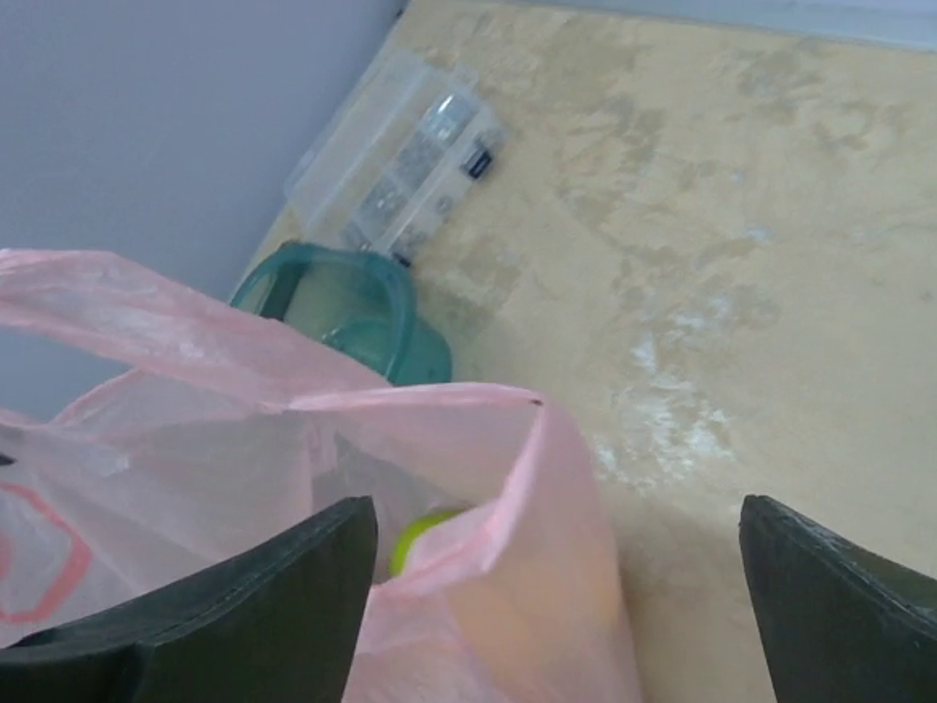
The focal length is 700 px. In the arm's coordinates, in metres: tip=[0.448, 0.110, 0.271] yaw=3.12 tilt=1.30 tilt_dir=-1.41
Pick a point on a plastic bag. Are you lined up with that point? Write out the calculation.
Plastic bag: pixel (248, 430)
Spot straight below the gripper: (839, 628)
Offset right in the image: about -0.190 m
Offset up in the image: about 0.074 m
Image right, in the arm's axes = (cos(yaw), sin(yaw)) = (cos(3.12), sin(3.12)) = (-1.000, 0.022)
Image up, in the arm's axes = (-sin(yaw), cos(yaw)) = (-0.022, -1.000)
Move = offset right * image right + offset up * image up = -0.190 * (-1.000, 0.022) + 0.074 * (-0.022, -1.000) = (0.188, -0.078) m
New position = tip + move = (0.448, 0.110) + (0.188, -0.078) = (0.636, 0.032) m
Distance to move = sqrt(0.188^2 + (-0.078)^2) = 0.204 m
Lined up (within 0.02 m)? 0.204 >= 0.02, so no
